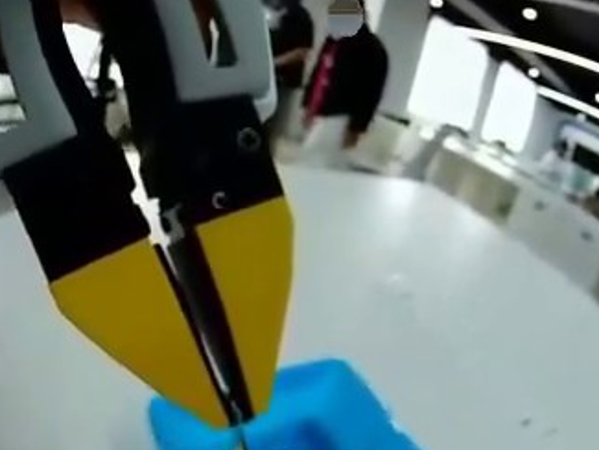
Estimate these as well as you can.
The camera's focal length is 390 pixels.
the spot at pixel x=2, y=144 camera distance (mm): 59
the spot at pixel x=362, y=366 depth (mm): 319
the spot at pixel x=297, y=284 observed depth (mm): 411
lens-to-spot at pixel x=218, y=336 distance (mm): 86
camera range to the spot at pixel x=516, y=34 (mm): 3600
